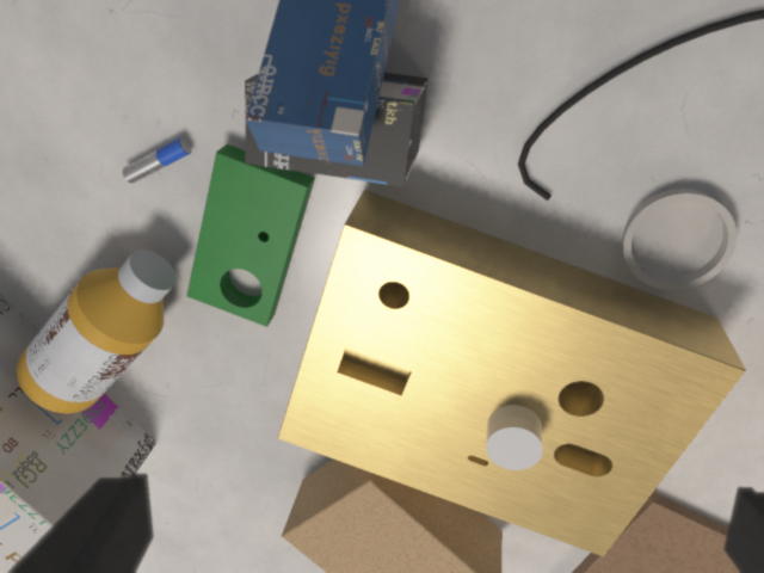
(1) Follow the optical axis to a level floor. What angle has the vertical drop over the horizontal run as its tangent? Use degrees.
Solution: 60°
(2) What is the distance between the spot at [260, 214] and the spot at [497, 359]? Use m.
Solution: 0.16 metres
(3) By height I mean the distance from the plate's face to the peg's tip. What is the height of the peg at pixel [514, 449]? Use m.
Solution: 0.02 metres
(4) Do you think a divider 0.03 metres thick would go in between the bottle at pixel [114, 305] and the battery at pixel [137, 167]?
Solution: yes
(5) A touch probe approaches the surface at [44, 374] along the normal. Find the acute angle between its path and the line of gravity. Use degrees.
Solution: 13°
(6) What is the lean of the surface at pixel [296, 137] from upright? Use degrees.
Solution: 45°
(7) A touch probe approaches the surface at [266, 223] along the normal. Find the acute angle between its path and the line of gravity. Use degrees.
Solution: 0°
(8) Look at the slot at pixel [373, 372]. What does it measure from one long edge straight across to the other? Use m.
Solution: 0.02 metres
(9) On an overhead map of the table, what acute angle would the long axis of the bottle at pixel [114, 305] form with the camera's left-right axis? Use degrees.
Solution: 47°
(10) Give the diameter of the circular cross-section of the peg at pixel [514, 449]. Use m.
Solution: 0.03 metres
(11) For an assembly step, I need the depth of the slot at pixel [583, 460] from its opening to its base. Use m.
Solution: 0.02 metres
